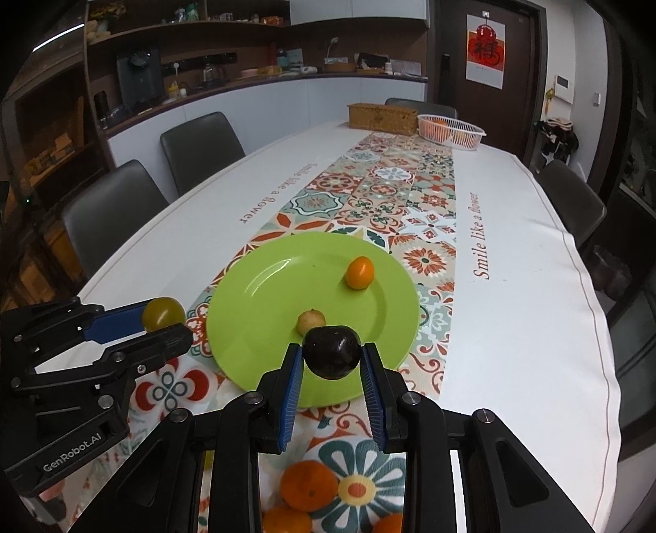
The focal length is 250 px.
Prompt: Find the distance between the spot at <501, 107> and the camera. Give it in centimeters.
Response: 137.5

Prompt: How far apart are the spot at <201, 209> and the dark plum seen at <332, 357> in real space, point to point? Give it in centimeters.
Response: 46.5

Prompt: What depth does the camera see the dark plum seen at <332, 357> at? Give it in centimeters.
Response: 11.2

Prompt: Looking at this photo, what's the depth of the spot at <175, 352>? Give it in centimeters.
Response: 11.0

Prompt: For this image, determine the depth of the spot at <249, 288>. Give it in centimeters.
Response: 27.8

